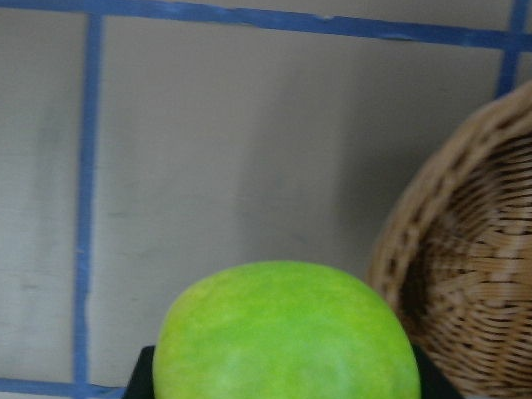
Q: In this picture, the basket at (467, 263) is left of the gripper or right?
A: Right
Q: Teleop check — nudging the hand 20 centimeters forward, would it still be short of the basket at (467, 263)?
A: No
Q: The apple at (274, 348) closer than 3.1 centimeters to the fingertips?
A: Yes
